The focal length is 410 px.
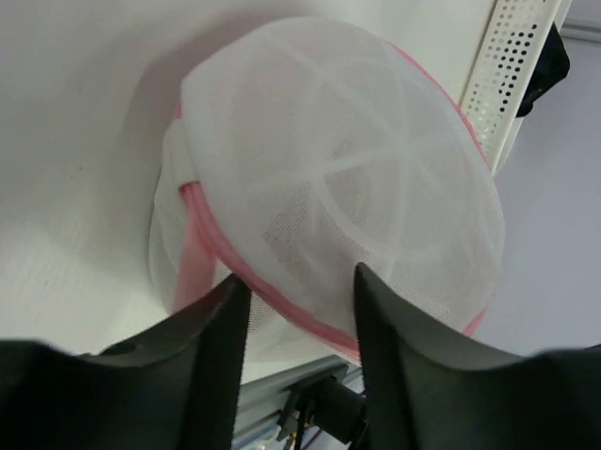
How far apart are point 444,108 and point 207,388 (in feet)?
0.599

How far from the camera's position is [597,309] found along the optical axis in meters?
0.687

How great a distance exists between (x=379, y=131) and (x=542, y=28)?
0.524 m

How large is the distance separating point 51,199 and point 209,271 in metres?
0.063

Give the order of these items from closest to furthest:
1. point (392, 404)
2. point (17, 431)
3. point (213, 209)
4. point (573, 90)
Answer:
point (17, 431), point (392, 404), point (213, 209), point (573, 90)

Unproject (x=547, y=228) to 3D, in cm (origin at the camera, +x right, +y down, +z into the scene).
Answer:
(45.7, 0.7, 73.9)

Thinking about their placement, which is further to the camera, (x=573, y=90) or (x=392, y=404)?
(x=573, y=90)

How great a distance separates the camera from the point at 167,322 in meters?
0.093

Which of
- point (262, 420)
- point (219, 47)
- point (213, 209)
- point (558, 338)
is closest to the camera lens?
point (213, 209)

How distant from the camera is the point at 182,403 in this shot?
2.76 inches

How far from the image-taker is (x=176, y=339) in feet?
0.269

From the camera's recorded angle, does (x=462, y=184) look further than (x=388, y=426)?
Yes

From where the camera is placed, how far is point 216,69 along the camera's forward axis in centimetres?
16.3

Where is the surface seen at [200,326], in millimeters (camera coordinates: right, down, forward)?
(-22, 22, 90)

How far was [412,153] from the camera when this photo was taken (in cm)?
18.7

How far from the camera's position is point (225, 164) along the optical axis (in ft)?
0.470

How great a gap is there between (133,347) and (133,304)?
0.134 m

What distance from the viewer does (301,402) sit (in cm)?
47.6

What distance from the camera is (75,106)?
0.140 meters

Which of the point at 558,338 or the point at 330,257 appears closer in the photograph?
the point at 330,257

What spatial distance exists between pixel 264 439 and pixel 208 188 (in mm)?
388

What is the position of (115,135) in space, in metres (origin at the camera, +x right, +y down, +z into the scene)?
(-0.072, -0.035, 0.157)
